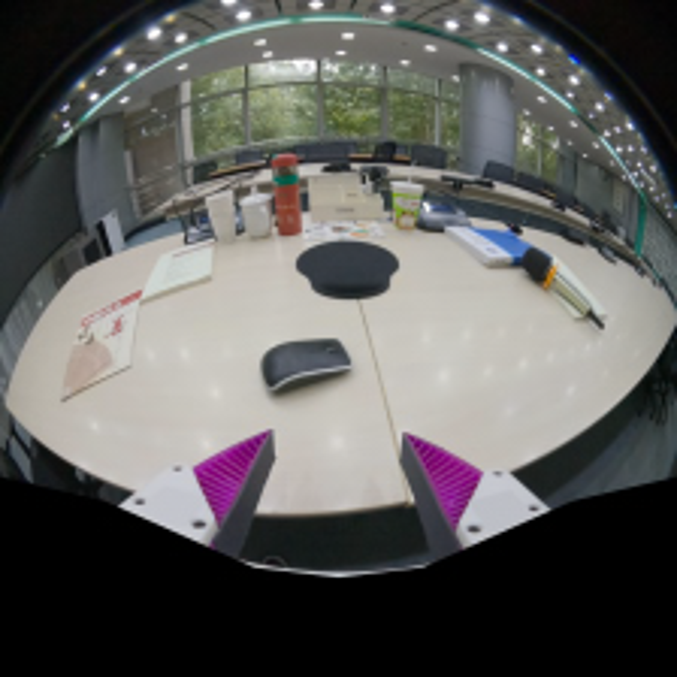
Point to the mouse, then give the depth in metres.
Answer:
(306, 364), 0.300 metres

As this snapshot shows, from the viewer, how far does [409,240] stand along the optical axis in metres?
0.63

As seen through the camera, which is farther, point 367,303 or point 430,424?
point 367,303

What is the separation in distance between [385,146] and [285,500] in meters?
3.30

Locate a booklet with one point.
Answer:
(101, 346)

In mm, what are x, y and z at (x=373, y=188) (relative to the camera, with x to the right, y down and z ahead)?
(107, -462, 726)

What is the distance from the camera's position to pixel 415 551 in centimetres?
66.6

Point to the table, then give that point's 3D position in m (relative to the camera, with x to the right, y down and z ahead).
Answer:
[182, 409], at (-0.191, 0.088, 0.274)

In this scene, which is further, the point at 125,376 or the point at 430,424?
the point at 125,376

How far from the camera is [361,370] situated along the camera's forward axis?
1.056 ft

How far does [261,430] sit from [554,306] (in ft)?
1.99

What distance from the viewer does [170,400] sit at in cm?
28.3

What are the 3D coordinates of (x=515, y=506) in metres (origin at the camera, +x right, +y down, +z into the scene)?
(0.066, 0.063, 0.065)

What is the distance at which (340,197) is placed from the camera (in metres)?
0.73

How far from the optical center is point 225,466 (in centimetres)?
10.9

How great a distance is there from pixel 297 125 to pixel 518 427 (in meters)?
5.51

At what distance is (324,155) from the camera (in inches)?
98.48

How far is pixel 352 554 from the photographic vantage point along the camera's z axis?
2.259ft

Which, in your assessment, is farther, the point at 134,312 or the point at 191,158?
the point at 191,158

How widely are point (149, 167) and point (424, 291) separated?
589.9cm
